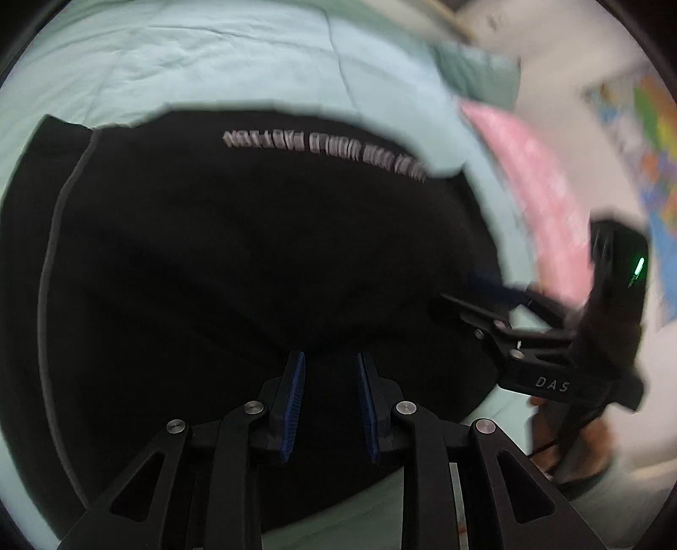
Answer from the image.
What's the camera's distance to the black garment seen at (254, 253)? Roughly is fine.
0.20 metres

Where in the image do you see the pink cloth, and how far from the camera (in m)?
(541, 190), 0.49 metres

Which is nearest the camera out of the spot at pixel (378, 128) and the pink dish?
not found

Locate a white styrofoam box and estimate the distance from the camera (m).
white styrofoam box not found

